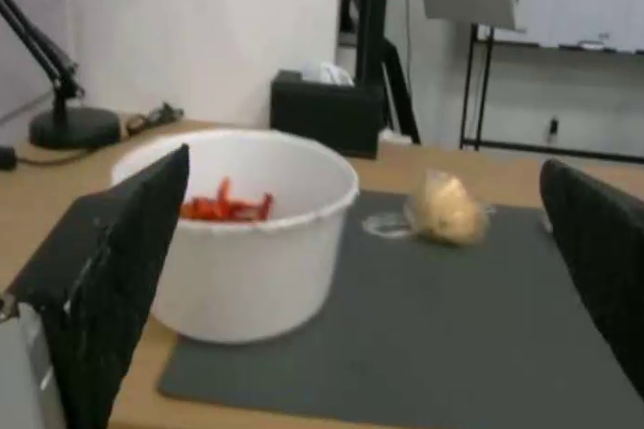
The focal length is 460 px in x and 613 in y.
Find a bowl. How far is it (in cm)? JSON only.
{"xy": [239, 282], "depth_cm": 36.2}
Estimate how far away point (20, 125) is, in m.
0.94
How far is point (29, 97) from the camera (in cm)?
93.3
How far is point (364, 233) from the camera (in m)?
0.58
